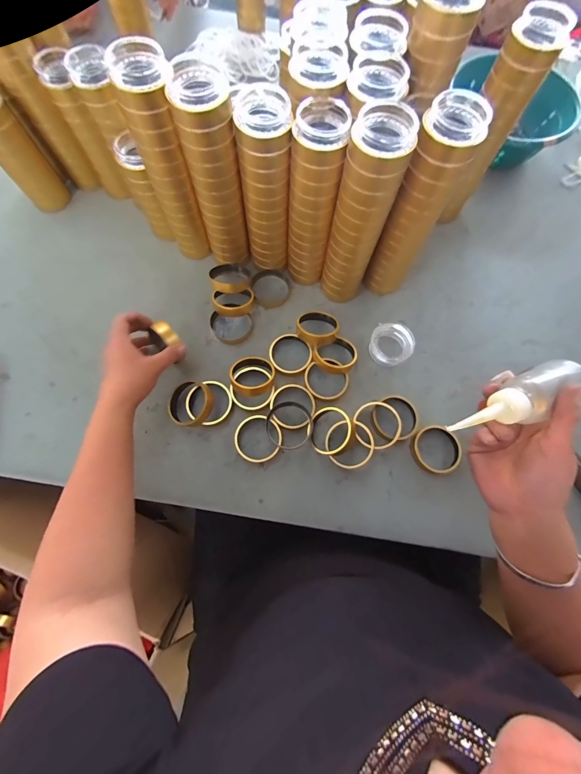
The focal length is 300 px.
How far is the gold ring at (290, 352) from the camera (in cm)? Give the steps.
Edges: (268, 354), (312, 354)
True size ≈ 7.2 cm
Size in pixels = 312 - 268 = 44 px
Distance = focal length * true size / size in pixels = 300 * 7.2 / 44 = 49.1 cm
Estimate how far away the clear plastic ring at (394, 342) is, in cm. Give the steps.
Edges: (368, 345), (415, 345)
True size ≈ 7.9 cm
Size in pixels = 415 - 368 = 47 px
Distance = focal length * true size / size in pixels = 300 * 7.9 / 47 = 50.4 cm
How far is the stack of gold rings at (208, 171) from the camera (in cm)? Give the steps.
Edges: (192, 55), (217, 263)
True size ≈ 30.8 cm
Size in pixels = sqrt((217 - 192)^2 + (263 - 55)^2) = 209 px
Distance = focal length * true size / size in pixels = 300 * 30.8 / 209 = 44.2 cm
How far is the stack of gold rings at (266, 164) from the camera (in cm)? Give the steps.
Edges: (262, 82), (262, 269)
True size ≈ 27.6 cm
Size in pixels = 269 - 82 = 187 px
Distance = focal length * true size / size in pixels = 300 * 27.6 / 187 = 44.3 cm
